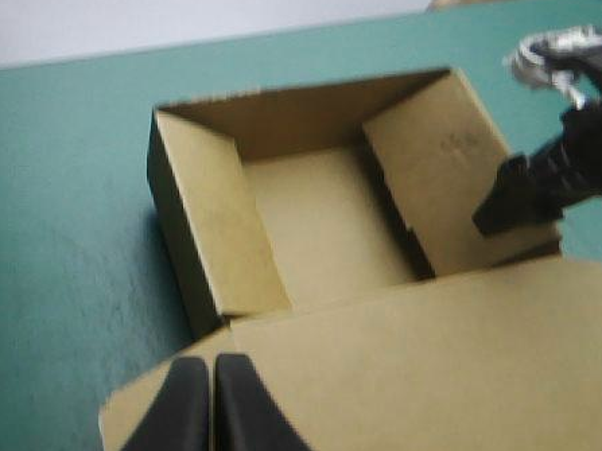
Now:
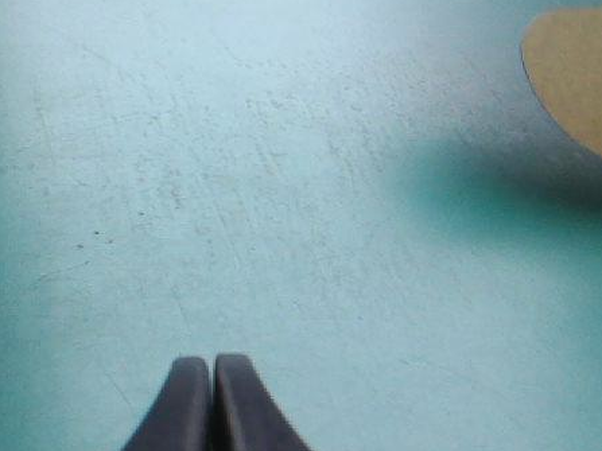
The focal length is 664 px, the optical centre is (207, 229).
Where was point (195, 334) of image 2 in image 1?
out of view
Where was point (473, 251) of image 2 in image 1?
hidden
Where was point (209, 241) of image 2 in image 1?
hidden
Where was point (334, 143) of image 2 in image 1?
hidden
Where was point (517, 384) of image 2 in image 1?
out of view
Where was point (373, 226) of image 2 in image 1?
hidden
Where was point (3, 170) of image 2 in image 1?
out of view
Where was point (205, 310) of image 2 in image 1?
out of view
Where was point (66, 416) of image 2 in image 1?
out of view
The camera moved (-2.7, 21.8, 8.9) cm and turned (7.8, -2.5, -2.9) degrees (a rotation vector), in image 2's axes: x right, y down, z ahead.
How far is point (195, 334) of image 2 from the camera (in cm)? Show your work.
Same point in image 1: out of view, so can't triangulate
Depth ≈ 32.8 cm
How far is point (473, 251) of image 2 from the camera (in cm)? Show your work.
Same point in image 1: hidden, so can't triangulate
Depth ≈ 38.9 cm
